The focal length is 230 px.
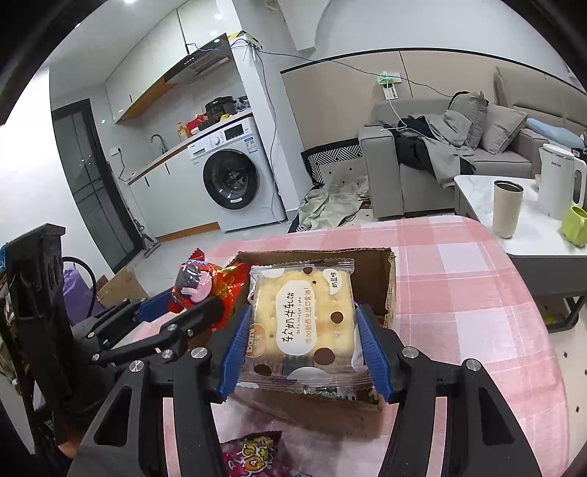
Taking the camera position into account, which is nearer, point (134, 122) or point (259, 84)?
point (259, 84)

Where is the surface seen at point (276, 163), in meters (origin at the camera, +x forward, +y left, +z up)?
(1.532, 0.199, 0.663)

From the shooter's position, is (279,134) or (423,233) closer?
(423,233)

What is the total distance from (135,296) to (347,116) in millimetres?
2170

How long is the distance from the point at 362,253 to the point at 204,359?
18.3cm

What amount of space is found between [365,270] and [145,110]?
3.24m

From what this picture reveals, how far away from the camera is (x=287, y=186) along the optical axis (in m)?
1.63

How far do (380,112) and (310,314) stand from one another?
185.1 centimetres

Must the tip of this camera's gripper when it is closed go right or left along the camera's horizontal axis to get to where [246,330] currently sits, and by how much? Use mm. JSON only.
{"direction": "left", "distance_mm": 29}

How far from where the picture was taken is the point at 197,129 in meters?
1.63

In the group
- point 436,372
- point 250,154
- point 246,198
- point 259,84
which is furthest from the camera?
point 246,198

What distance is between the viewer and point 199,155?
5.071ft

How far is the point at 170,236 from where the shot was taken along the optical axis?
2.37 m

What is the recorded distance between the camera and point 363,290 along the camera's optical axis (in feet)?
0.81

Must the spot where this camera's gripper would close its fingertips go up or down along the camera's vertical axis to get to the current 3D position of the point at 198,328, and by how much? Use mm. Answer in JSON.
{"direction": "down", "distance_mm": 21}

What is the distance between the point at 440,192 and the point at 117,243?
312.1cm

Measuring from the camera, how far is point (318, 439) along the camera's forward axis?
0.17 meters

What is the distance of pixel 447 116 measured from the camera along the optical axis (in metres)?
1.05

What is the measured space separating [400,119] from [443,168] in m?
0.57

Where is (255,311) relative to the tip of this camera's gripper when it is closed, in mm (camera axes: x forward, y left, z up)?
(-6, 28, 5)

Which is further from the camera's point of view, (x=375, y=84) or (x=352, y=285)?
(x=375, y=84)

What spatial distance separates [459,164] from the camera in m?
0.94

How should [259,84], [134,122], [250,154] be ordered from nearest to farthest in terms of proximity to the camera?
[259,84] < [250,154] < [134,122]

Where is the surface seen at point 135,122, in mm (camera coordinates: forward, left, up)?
(1927, 2189, 1722)

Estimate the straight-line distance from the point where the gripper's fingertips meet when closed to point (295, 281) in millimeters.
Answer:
22

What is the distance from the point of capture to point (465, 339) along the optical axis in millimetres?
199

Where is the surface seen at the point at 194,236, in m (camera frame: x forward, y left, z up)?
(2.263, 1.192, 0.205)
